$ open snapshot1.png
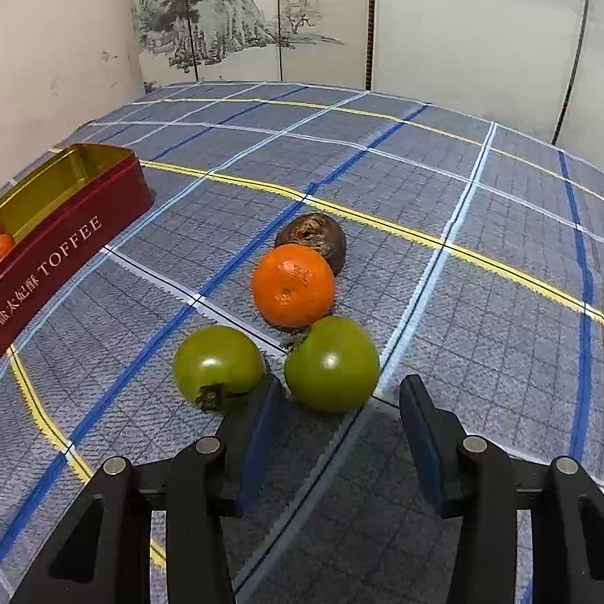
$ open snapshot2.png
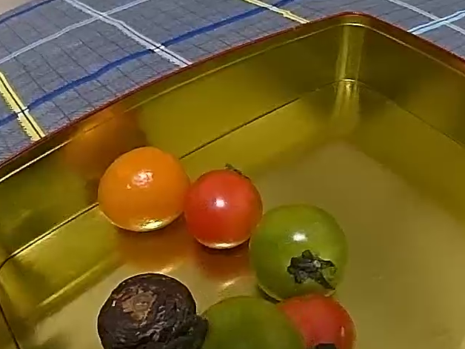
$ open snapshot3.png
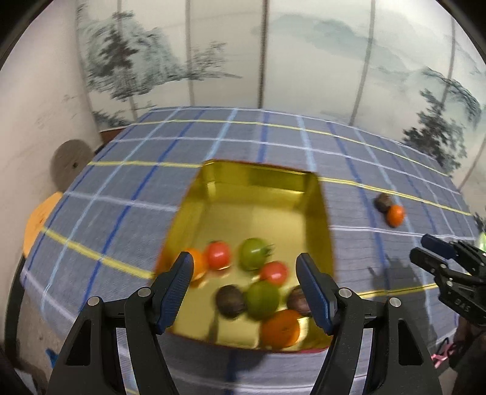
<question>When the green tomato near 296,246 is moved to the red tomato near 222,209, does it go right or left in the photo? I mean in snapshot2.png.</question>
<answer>Left</answer>
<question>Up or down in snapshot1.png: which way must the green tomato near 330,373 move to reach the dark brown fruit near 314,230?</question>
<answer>Up</answer>
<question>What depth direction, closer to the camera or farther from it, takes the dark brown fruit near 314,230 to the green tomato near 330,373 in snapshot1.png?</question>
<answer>Closer</answer>
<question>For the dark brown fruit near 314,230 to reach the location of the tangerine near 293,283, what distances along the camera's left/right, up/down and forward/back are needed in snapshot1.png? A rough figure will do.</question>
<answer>Left 0 in, down 1 in and back 1 in</answer>
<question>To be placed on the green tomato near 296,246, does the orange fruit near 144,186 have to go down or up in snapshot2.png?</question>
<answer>Down</answer>
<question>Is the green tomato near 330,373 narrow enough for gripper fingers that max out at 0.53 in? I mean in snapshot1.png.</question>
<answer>No</answer>
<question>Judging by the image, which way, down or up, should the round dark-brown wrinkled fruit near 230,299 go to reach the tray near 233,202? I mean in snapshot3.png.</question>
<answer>Up</answer>
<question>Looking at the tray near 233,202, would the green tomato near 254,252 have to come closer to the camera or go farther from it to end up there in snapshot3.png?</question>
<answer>Farther</answer>
